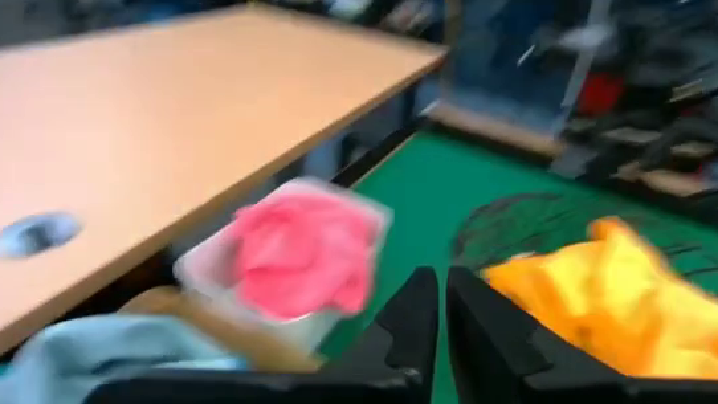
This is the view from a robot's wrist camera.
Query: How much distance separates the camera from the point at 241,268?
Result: 0.403m from the camera.
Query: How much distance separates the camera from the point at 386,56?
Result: 1.238m from the camera.
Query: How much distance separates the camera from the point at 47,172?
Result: 0.639m from the camera.
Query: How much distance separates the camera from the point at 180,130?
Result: 0.775m from the camera.
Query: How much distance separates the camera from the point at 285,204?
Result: 0.439m from the camera.
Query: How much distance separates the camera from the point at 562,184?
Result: 0.747m from the camera.
